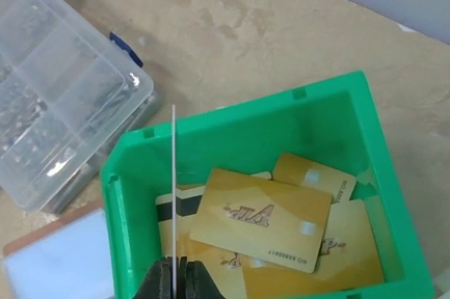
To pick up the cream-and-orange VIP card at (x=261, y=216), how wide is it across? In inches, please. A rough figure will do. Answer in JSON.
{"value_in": 2}

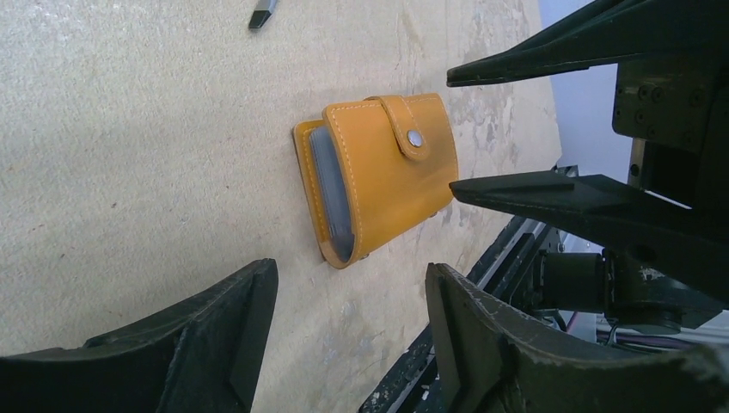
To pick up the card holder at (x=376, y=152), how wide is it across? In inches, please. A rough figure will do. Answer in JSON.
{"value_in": 3}

